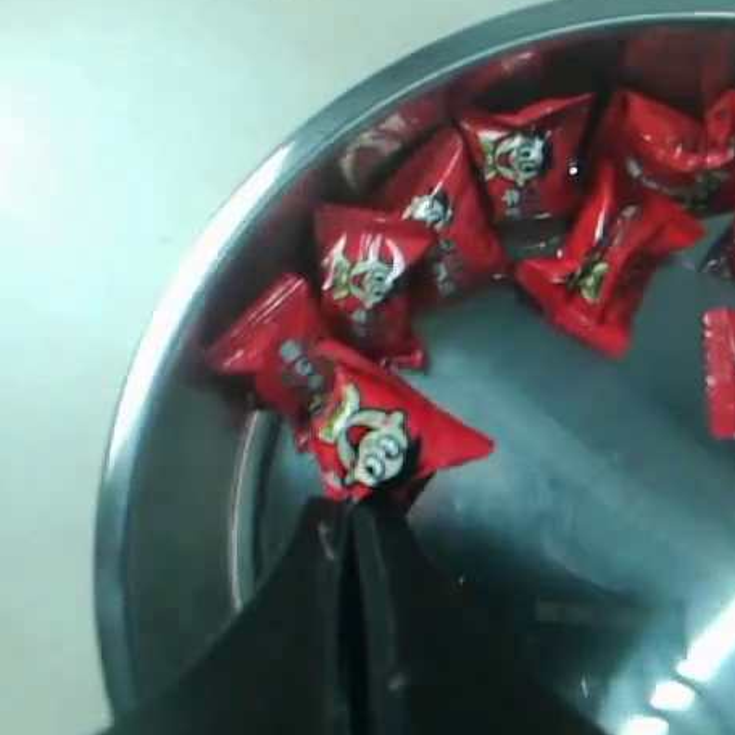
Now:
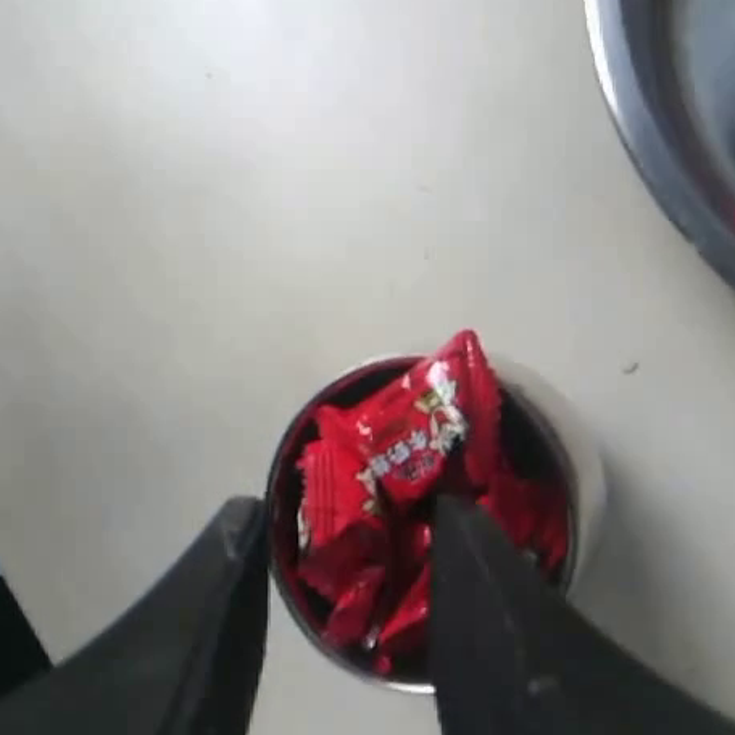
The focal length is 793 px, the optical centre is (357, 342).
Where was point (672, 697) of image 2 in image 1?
on the gripper
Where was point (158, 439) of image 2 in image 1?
out of view
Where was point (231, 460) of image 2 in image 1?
out of view
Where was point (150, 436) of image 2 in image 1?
out of view
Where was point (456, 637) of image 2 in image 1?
on the gripper
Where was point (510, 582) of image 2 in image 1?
on the gripper
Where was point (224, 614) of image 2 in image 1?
on the gripper
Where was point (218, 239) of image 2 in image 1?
out of view
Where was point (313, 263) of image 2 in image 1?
out of view
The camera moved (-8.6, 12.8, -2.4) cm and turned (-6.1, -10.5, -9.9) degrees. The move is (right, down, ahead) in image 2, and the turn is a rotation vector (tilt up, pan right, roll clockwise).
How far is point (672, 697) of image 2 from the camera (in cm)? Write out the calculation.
Same point in image 1: it moves with the camera, so can't triangulate
Depth ≈ 7.0 cm
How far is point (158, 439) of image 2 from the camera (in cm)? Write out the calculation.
Same point in image 1: out of view, so can't triangulate
Depth ≈ 27.1 cm
